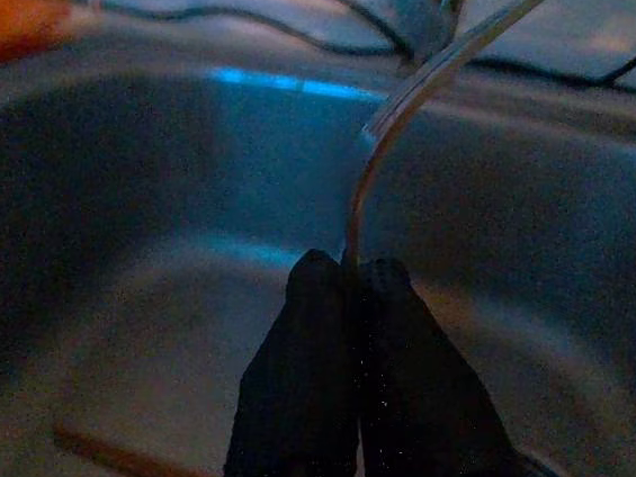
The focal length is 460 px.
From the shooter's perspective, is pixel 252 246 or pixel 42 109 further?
pixel 252 246

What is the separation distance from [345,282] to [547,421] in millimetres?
303

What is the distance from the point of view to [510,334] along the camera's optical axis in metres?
0.350

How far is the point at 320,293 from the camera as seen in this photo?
0.257 feet

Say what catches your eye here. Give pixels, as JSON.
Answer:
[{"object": "metal utensil", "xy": [388, 118]}, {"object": "brownish chopstick-like stick", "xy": [136, 465]}, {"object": "steel sink", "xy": [124, 203]}]

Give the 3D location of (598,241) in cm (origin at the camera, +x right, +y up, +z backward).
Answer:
(19.2, -0.2, -30.6)

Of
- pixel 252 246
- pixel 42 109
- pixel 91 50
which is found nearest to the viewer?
pixel 42 109

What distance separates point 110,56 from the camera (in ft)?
1.002

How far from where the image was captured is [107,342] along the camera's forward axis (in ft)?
1.018

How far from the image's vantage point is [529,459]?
0.974ft

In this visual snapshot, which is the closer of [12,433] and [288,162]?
[12,433]

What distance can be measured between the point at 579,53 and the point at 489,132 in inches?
5.13

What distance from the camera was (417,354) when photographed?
0.219 feet

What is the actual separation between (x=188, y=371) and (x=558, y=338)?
0.900ft

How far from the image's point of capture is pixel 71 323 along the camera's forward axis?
30.3 centimetres

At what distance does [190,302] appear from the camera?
343 mm

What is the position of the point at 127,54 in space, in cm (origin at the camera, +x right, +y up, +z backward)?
(-13.4, 12.9, -31.3)

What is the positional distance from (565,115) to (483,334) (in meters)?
0.172
